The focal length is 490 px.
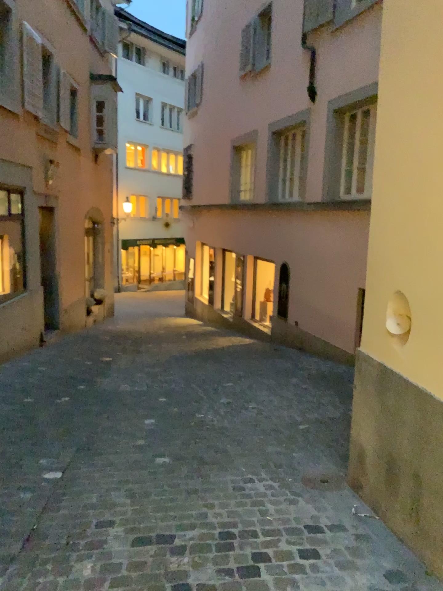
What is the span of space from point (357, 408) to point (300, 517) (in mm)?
708

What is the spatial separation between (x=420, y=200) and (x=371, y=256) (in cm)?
52

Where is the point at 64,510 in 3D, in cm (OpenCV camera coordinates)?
(-89, 126, 280)

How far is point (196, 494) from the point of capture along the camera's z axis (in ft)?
9.73

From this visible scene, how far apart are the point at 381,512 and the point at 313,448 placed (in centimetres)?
105

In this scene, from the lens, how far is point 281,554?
2344 millimetres

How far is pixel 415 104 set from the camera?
236 centimetres

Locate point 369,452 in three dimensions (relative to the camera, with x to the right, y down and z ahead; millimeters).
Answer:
(852, 937, 2824)

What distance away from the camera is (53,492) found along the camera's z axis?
3.02m

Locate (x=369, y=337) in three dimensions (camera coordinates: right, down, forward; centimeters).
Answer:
(87, 28, 288)

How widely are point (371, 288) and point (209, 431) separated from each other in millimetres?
1972

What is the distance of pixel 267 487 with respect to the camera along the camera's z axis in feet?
10.0

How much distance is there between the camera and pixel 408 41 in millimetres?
2393

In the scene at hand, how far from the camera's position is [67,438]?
3.95m

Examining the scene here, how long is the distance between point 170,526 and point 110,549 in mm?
337

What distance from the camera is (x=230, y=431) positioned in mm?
4090

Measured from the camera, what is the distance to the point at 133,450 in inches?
146
